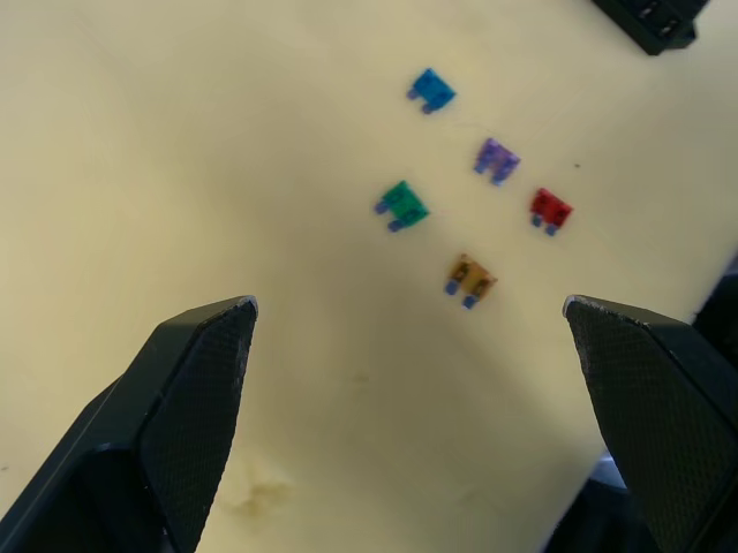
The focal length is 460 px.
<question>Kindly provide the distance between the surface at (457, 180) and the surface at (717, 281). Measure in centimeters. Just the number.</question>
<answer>14.7</answer>
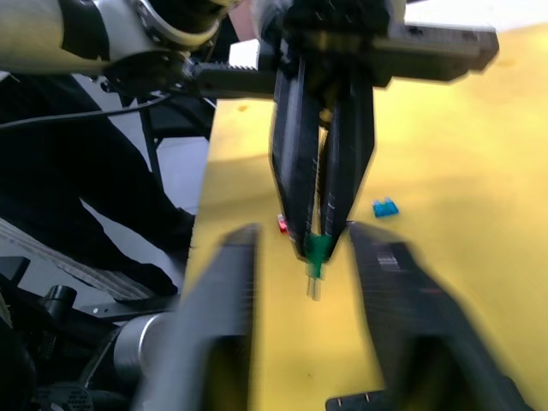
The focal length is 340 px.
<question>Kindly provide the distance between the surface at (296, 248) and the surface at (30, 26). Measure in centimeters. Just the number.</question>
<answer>24.8</answer>
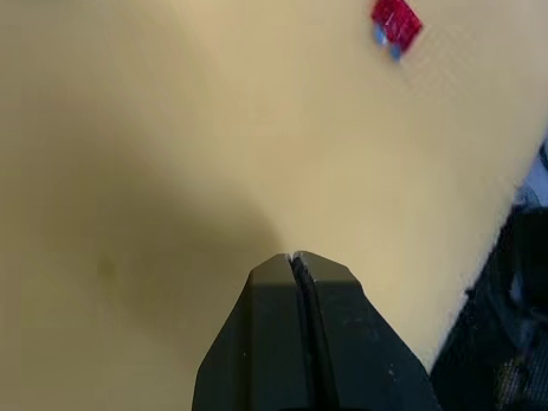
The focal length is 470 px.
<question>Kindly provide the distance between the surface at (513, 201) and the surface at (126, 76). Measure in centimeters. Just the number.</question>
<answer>17.3</answer>
